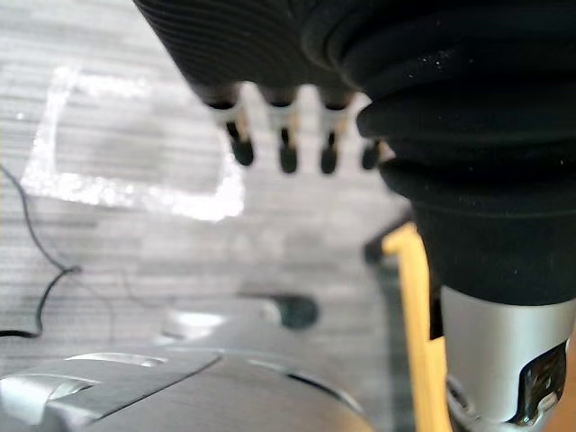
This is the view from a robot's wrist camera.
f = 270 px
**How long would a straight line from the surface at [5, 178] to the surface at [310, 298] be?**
About 0.630 m.

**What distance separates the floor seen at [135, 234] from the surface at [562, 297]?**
About 0.599 m.

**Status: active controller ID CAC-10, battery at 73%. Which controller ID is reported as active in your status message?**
The active controller ID is CAC-10.

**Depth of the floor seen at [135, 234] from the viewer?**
About 0.528 m.

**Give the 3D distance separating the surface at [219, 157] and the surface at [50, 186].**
About 0.321 m.

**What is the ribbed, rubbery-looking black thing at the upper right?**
It looks like a flexible bellows-style sleeve covering part of a robot arm or hand.

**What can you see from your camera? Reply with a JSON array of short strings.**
["ribbed black sleeve", "silver cylindrical part", "row of dark-tipped finger-like parts", "grey streaked floor", "shiny whitish outline on the floor", "thin dark cord", "yellow bar-like object", "grey metallic curved part"]

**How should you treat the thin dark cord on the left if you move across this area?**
Steer around it or lift clear of it so that it doesn't get snagged or pulled.

